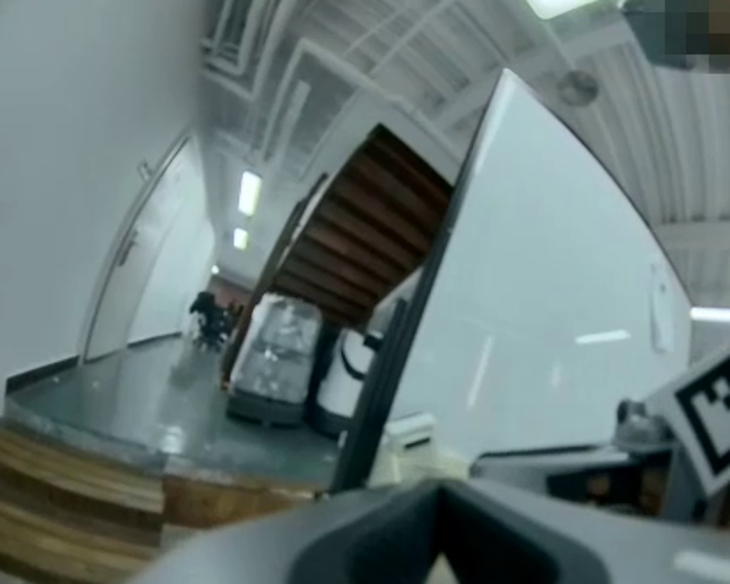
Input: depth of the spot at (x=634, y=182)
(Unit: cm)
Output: 140
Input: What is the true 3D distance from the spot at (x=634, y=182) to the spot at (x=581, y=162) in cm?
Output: 190
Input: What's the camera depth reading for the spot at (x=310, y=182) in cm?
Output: 317
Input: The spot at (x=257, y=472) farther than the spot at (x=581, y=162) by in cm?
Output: 89
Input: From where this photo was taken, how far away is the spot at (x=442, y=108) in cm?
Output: 178
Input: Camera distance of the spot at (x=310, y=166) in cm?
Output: 289
